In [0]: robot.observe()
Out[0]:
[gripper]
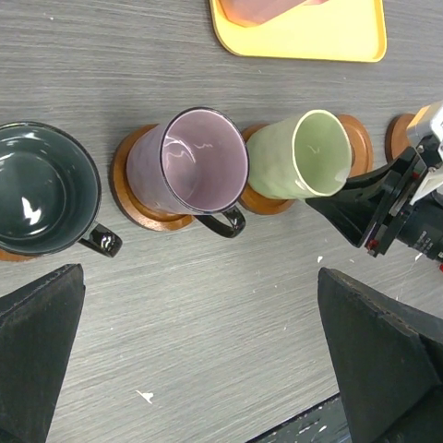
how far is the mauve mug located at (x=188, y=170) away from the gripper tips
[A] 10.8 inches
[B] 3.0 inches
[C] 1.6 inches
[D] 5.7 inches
A

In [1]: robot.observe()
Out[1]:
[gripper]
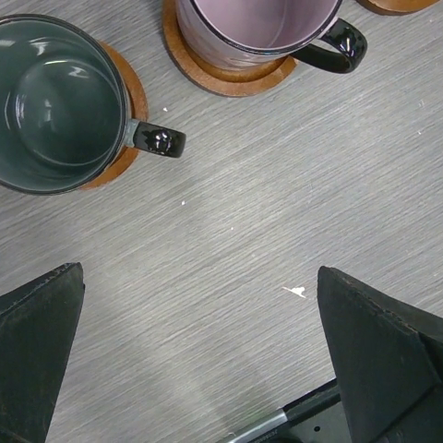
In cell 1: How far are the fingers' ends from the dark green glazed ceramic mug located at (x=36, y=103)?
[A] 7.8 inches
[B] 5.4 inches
A

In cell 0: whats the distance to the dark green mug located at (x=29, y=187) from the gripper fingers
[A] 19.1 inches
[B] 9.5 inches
B

